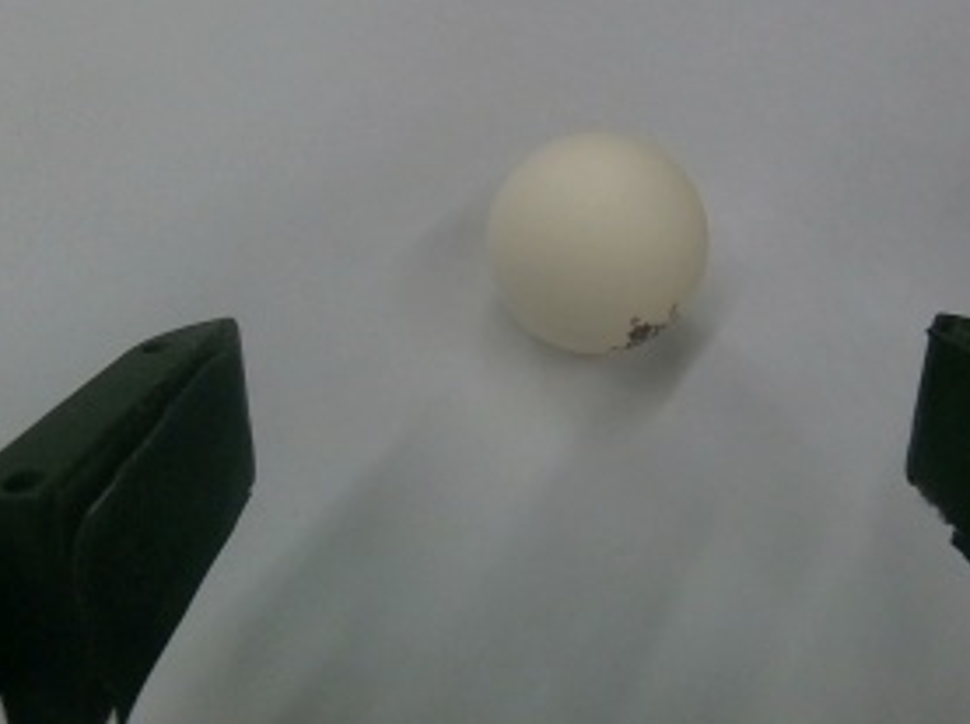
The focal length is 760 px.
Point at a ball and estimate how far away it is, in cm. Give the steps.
Location: (600, 239)
Edge pixels: (595, 134), (595, 355)
Size in the image = 355 - 134 = 221 px
Real size ≈ 3.9 cm
Distance = focal length * real size / size in the image = 760 * 3.9 / 221 = 13.4 cm
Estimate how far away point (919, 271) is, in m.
0.173
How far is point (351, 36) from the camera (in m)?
0.210
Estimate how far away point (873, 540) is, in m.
0.131
